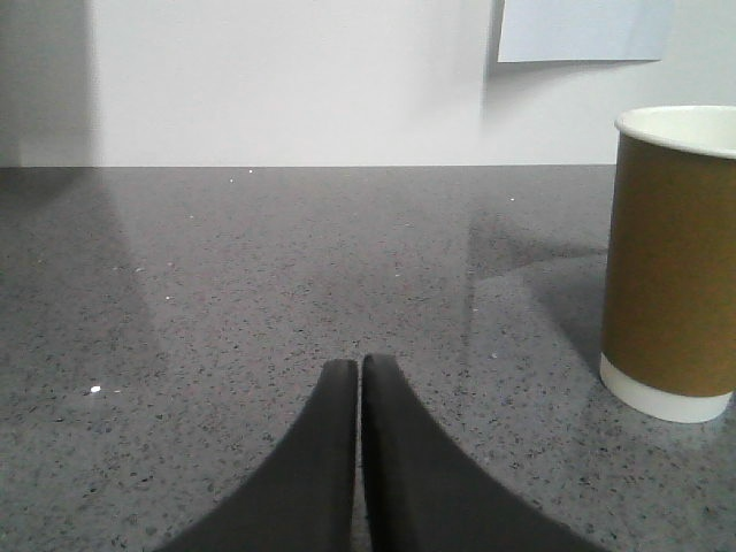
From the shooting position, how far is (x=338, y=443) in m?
0.084

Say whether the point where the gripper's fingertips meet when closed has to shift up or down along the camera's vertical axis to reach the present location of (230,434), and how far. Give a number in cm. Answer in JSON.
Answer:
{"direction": "down", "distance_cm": 4.8}

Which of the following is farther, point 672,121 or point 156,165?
point 156,165

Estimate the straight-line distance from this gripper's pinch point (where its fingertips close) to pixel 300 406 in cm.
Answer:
14.6

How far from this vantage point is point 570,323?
0.326m

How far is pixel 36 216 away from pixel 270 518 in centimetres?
48.8

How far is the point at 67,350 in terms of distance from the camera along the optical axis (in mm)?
299

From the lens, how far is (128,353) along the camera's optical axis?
29.5 centimetres

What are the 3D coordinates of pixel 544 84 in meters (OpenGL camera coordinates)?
(0.197, 0.177, -0.615)

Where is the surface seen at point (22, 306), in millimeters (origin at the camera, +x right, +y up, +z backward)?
(-199, -33, -340)

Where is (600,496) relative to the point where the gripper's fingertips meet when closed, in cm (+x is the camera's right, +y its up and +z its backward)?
(9.0, -6.2, -9.6)

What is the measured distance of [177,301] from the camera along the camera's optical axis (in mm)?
345

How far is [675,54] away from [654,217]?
46.7cm

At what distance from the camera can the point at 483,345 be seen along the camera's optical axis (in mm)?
305

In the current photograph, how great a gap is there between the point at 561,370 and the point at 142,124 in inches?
20.37

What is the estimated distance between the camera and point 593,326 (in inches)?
12.80

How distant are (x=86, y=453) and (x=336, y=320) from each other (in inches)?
5.59

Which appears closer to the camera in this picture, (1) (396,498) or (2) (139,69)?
(1) (396,498)

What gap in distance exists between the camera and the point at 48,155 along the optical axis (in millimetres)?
638

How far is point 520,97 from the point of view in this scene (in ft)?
2.035

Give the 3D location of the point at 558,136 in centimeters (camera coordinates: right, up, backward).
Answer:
(22.1, 12.6, -63.8)

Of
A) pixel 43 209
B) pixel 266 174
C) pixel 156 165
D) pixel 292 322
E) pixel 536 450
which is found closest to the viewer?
pixel 536 450

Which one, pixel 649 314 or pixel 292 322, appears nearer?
pixel 649 314

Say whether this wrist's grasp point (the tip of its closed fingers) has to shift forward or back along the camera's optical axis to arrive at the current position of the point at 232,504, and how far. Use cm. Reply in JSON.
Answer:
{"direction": "back", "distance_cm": 5.2}

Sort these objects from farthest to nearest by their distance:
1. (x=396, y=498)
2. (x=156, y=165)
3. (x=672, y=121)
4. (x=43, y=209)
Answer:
(x=156, y=165) → (x=43, y=209) → (x=672, y=121) → (x=396, y=498)

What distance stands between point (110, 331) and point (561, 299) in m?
0.263

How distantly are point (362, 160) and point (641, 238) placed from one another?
42.4cm
